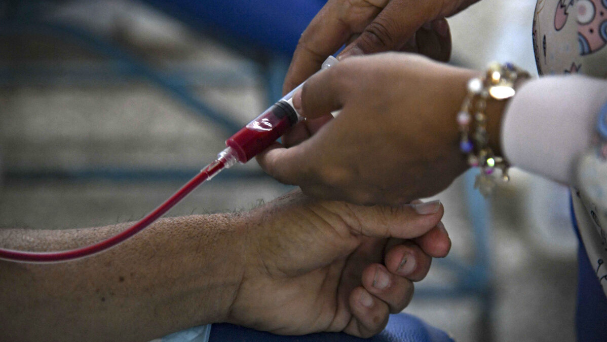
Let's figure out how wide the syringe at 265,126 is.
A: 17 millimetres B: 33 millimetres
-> A
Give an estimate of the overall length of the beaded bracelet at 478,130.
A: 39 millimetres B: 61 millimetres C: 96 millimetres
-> B
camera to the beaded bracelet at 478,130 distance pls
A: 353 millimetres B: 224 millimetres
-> A
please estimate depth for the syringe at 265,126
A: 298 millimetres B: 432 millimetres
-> B
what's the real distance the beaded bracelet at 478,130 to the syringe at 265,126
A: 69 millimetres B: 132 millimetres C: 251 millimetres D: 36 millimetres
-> B
